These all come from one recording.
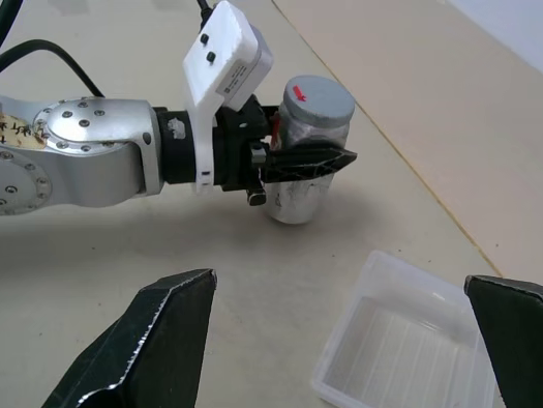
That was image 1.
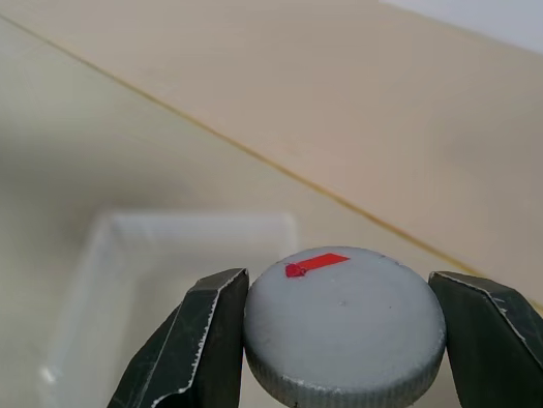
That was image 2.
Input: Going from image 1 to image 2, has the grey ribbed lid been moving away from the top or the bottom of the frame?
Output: the top
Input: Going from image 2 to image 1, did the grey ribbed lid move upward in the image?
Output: yes
